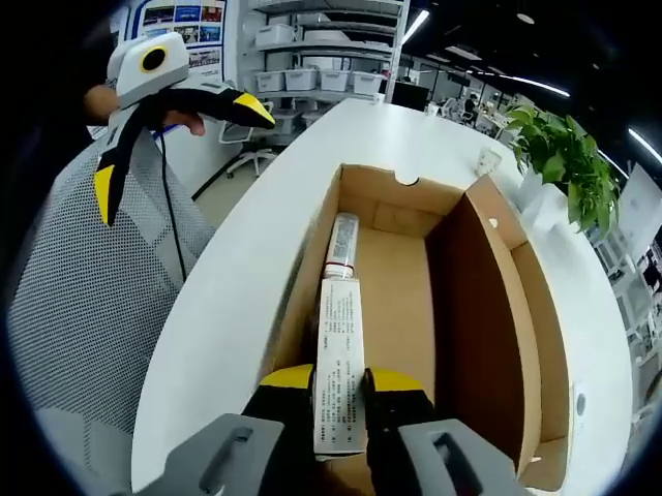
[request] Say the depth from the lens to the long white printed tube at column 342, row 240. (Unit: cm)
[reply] I'd estimate 23.0 centimetres.
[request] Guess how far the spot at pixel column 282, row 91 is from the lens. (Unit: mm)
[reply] About 1572 millimetres.
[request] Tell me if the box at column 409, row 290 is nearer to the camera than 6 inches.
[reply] no
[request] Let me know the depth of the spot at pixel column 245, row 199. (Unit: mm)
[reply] 311 millimetres, roughly.
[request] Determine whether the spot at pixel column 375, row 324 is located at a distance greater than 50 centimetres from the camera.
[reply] no
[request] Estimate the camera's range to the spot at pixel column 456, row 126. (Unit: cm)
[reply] It's about 102.0 centimetres away.
